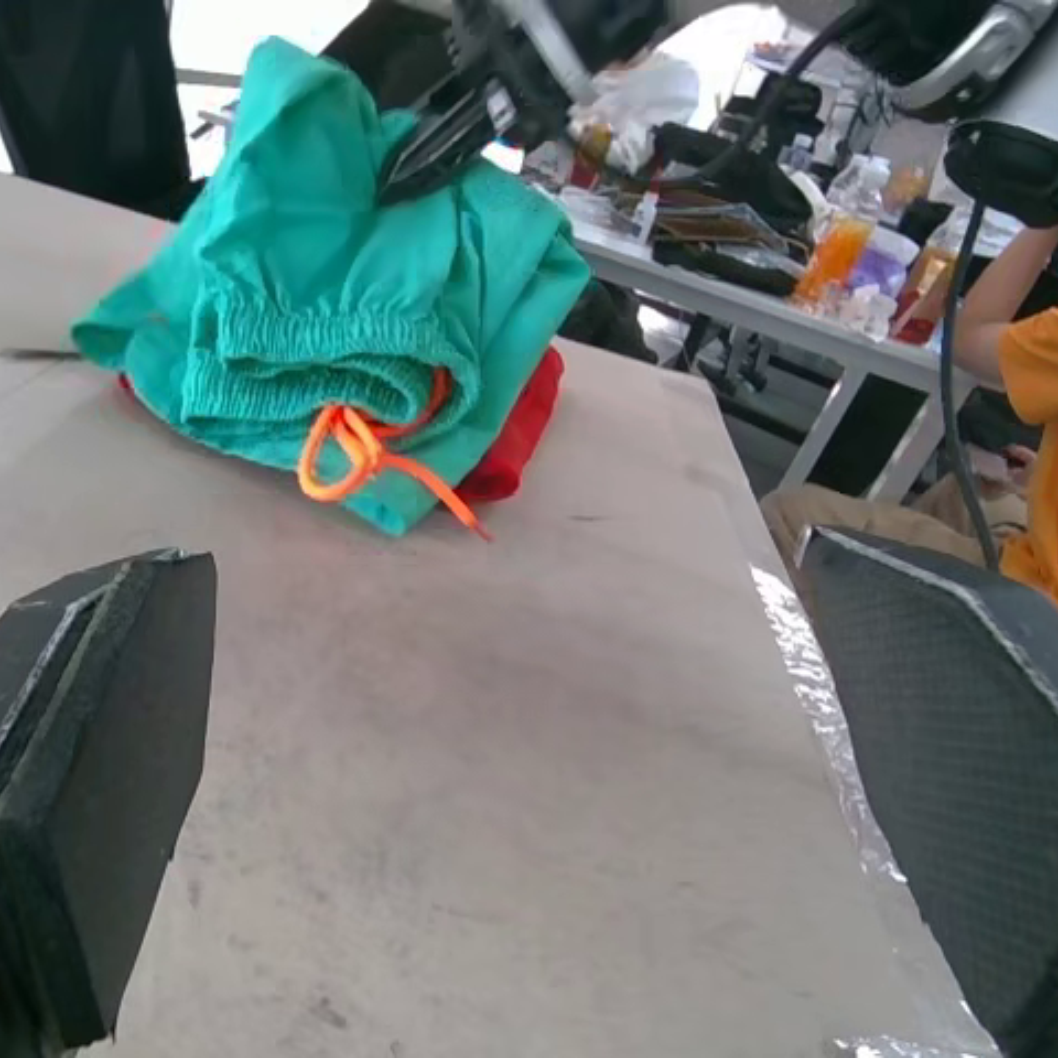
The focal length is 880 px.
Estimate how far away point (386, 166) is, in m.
0.35
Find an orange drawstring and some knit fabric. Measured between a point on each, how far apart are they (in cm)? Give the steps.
Orange drawstring: at (344, 424), depth ≈ 33.3 cm
Knit fabric: at (292, 298), depth ≈ 32.1 cm
Difference across the image ≈ 4.9 cm
Depth difference = 33.3 − 32.1 = 1.2 cm
Total distance = √(difference across the image² + depth difference²) = √(4.9² + 1.2²) = 5.0 cm
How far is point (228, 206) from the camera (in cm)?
31.1
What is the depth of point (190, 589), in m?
0.09
